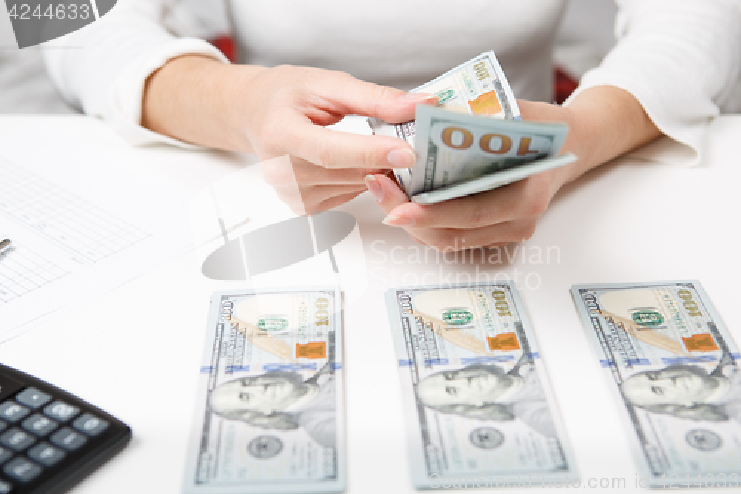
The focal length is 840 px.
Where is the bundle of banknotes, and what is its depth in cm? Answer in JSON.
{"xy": [473, 137], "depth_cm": 41.2}
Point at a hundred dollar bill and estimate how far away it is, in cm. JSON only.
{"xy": [270, 395], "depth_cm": 42.9}
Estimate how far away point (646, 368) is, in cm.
44.2
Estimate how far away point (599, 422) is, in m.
0.42
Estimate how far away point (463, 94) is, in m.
0.50
